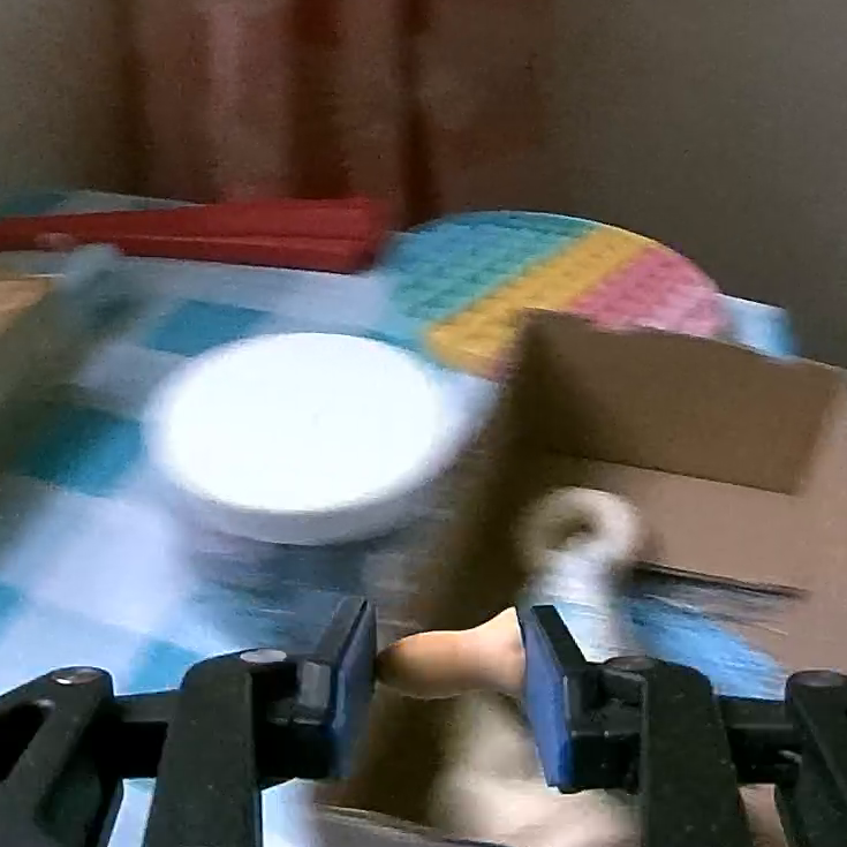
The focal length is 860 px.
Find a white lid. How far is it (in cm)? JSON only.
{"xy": [278, 437], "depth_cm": 25.6}
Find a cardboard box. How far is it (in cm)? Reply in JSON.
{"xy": [739, 452], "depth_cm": 33.6}
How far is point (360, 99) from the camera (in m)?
0.668
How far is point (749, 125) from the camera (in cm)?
104.1
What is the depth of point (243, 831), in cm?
6.7
